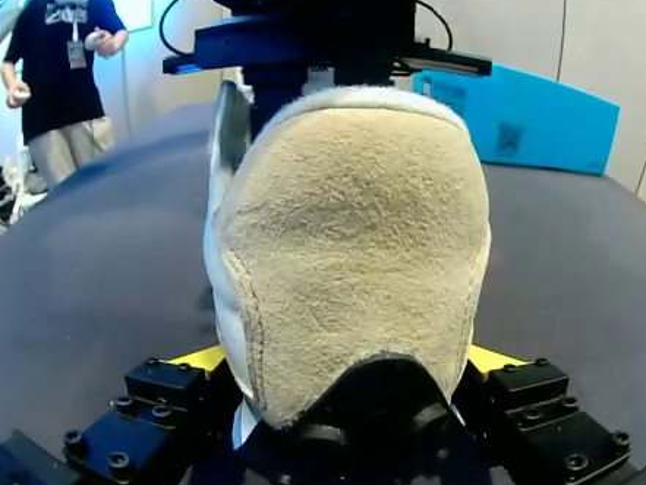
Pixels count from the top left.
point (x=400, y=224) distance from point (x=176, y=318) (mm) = 147
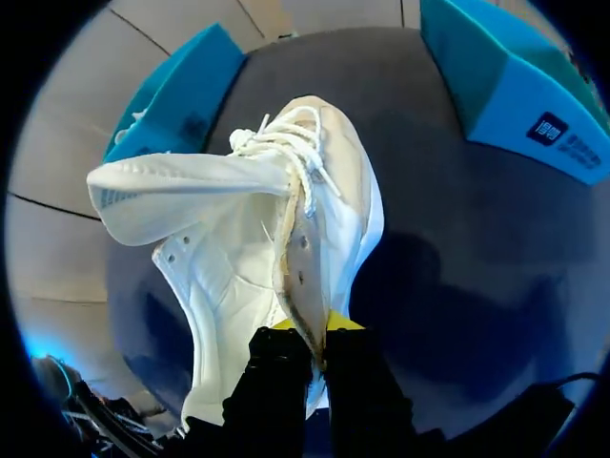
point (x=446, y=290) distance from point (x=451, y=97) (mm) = 257
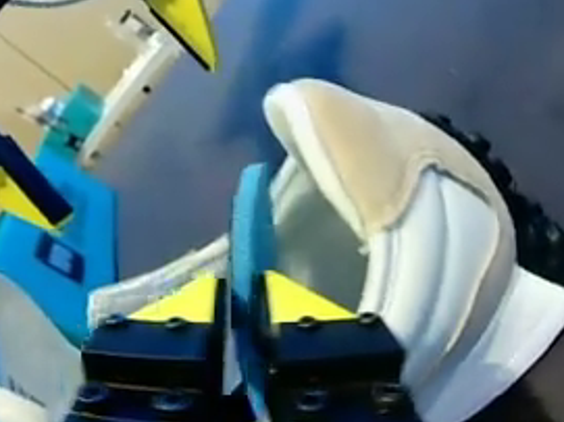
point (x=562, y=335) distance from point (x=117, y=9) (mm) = 2195
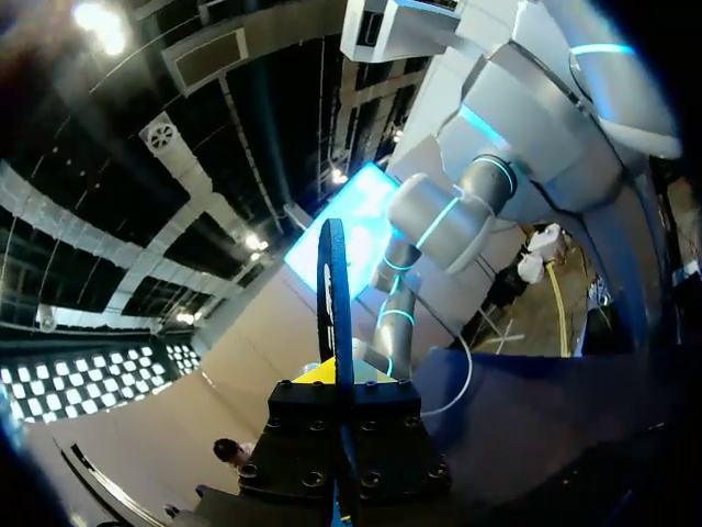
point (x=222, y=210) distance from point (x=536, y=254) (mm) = 6551
